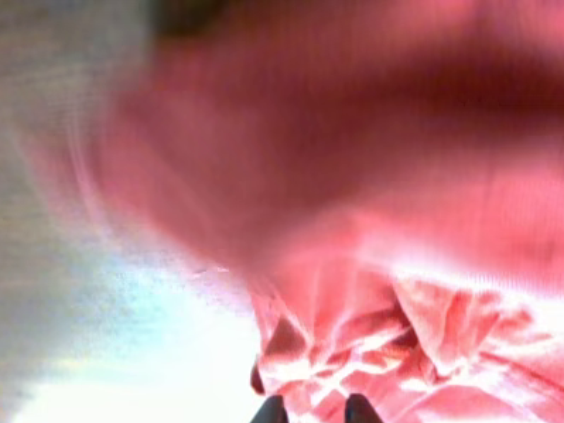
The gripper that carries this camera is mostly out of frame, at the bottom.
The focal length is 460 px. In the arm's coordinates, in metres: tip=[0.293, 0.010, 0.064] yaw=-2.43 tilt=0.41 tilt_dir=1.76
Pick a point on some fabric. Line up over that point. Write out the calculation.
Fabric: at (301, 169)
Spot straight below the gripper: (368, 197)
Offset right in the picture ~ -0.020 m
Offset up in the picture ~ 0.008 m
Picture right, in the arm's axes = (cos(yaw), sin(yaw)) = (cos(-2.43), sin(-2.43)) = (-0.757, -0.653)
Picture up, in the arm's axes = (-sin(yaw), cos(yaw)) = (0.653, -0.757)
Move = offset right * picture right + offset up * picture up = -0.020 * (-0.757, -0.653) + 0.008 * (0.653, -0.757) = (0.020, 0.007) m
Target = tip + move = (0.293, 0.010) + (0.020, 0.007) = (0.313, 0.017) m
Length of the move = sqrt(0.020**2 + 0.007**2) = 0.021 m
Lined up before the move (within 0.02 m)? 0.021 >= 0.02, so no
